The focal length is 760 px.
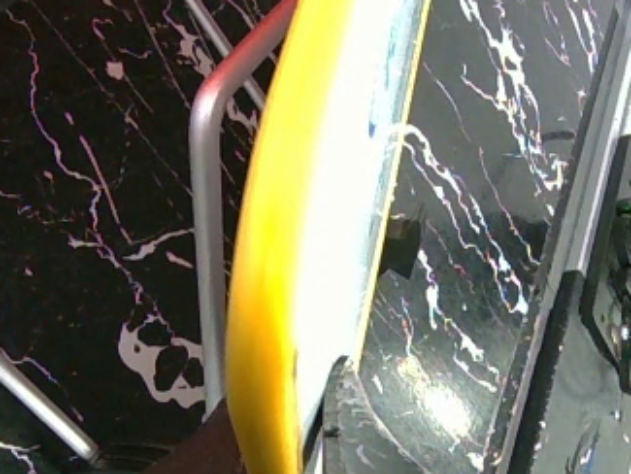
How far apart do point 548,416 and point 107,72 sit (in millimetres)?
315

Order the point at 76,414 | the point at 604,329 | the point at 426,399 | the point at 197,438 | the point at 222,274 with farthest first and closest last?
the point at 604,329 → the point at 426,399 → the point at 222,274 → the point at 76,414 → the point at 197,438

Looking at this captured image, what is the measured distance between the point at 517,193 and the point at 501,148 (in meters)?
0.03

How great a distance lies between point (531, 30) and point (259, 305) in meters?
0.49

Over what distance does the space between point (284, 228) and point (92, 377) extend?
16.6cm

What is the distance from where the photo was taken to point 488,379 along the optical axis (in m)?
0.39

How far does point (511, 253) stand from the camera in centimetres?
43.8

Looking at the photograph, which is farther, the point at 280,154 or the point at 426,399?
the point at 426,399

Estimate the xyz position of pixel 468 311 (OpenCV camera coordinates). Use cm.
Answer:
(7.9, 3.9, 39.0)

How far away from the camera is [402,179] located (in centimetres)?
36.5

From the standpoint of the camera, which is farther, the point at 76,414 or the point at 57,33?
the point at 57,33

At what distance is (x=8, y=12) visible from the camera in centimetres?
22.2

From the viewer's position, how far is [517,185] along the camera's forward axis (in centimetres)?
46.0

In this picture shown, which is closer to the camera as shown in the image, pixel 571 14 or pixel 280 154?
pixel 280 154

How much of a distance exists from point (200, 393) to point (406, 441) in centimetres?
11.9

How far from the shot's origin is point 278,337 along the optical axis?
75 millimetres

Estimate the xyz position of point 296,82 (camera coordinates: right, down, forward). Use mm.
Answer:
(-2, -14, 72)

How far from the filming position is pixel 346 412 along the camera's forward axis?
0.415ft

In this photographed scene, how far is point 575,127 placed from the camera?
1.806ft

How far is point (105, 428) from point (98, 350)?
0.02 m

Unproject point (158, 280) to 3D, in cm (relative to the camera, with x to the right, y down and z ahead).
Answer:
(-5.1, 1.4, 24.4)

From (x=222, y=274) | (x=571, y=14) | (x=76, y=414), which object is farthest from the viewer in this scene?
(x=571, y=14)

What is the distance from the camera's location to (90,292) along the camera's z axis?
0.735 feet
